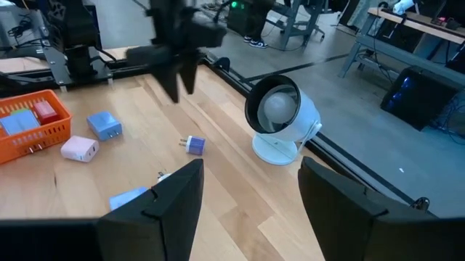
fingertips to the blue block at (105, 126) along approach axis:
34.2 cm.
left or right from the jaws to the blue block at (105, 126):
Left.
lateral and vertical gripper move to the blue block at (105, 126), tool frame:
26.1 cm left and 10.5 cm down.
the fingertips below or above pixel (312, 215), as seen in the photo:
Above.
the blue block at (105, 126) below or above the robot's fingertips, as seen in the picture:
Above.
